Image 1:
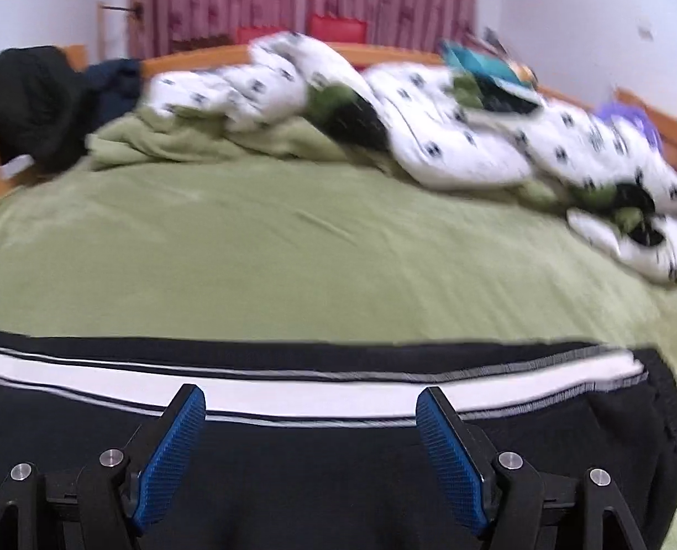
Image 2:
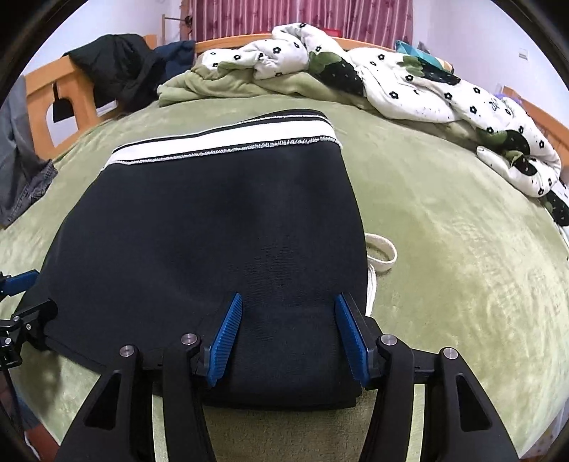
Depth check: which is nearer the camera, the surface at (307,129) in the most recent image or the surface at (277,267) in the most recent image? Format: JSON {"estimate": "surface at (277,267) in the most recent image"}
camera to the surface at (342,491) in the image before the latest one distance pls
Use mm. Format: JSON {"estimate_mm": 178}
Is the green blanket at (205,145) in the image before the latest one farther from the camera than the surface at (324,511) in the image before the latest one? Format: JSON {"estimate": true}
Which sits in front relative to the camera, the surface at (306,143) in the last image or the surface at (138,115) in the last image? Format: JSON {"estimate": "surface at (306,143) in the last image"}
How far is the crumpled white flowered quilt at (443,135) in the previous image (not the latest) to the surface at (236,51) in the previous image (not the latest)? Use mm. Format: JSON {"estimate_mm": 656}
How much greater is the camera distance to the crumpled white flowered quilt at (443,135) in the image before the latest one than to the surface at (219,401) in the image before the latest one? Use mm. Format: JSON {"estimate_mm": 356}
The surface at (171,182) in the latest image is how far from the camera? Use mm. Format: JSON {"estimate_mm": 175}
